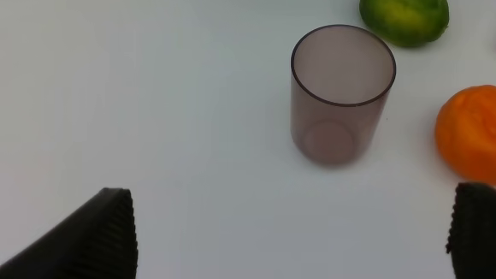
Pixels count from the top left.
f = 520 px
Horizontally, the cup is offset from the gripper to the right.
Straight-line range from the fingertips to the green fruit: 33.7cm.
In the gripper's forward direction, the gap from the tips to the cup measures 22.6cm.
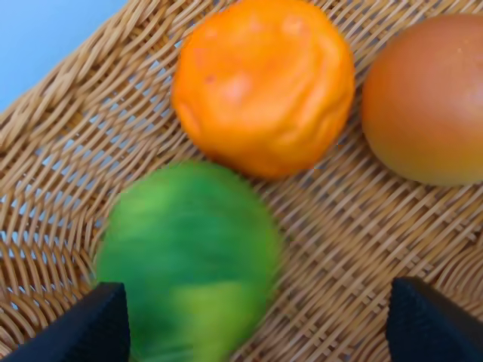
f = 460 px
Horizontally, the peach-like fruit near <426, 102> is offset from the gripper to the right.
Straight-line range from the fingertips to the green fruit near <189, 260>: 2.4cm.
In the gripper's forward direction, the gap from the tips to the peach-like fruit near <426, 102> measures 4.9cm.
